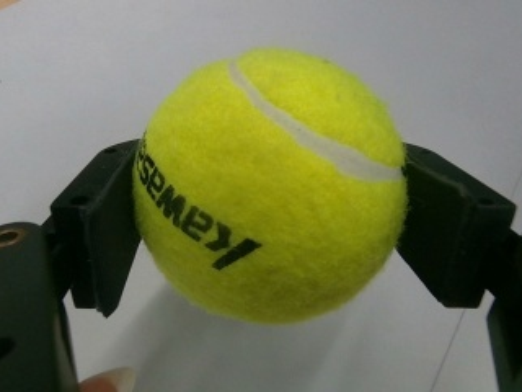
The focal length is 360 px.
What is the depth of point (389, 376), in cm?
14.1
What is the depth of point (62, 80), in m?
0.191
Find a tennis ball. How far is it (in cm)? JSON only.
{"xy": [269, 183], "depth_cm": 7.0}
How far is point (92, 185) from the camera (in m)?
0.082
